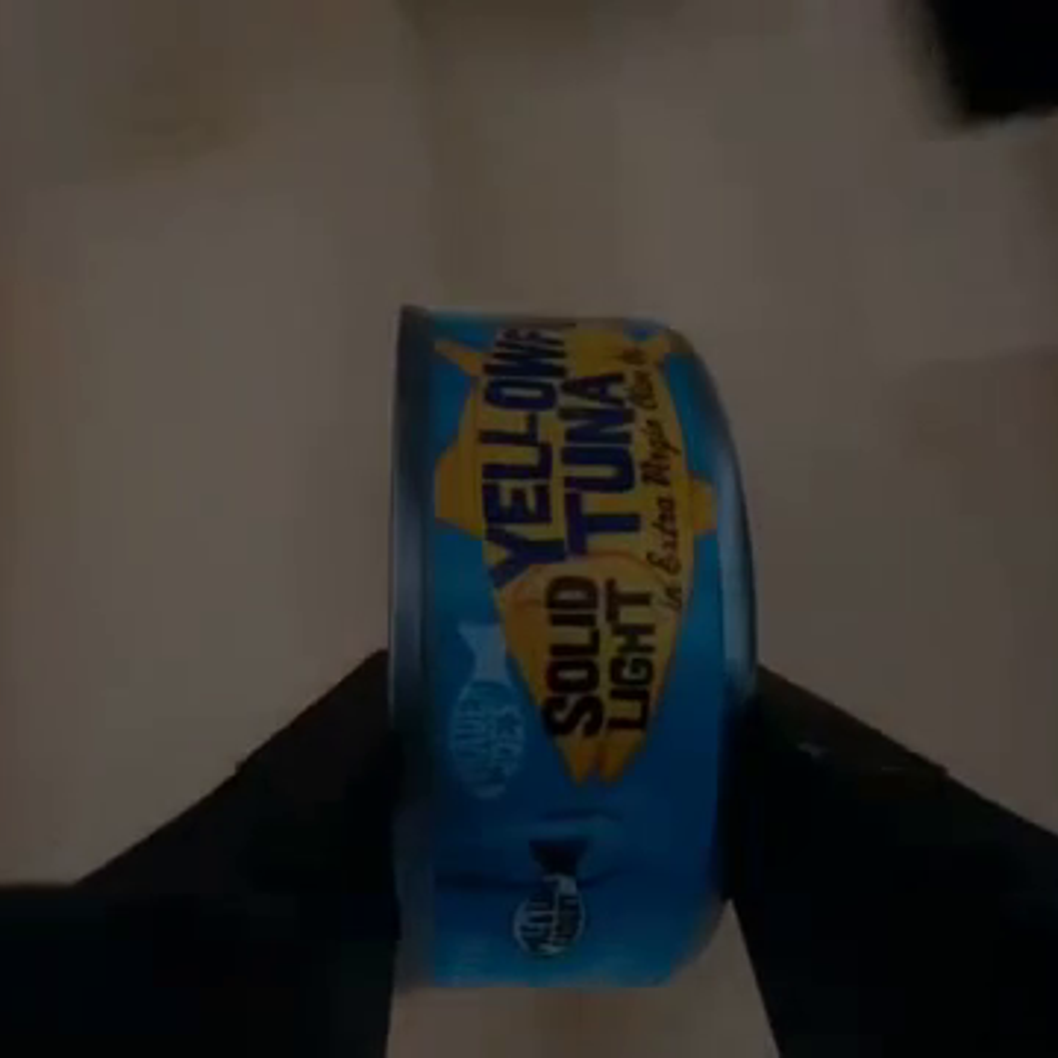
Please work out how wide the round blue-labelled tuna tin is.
About 1.3 inches.
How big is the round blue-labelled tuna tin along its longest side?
About 2.7 inches.
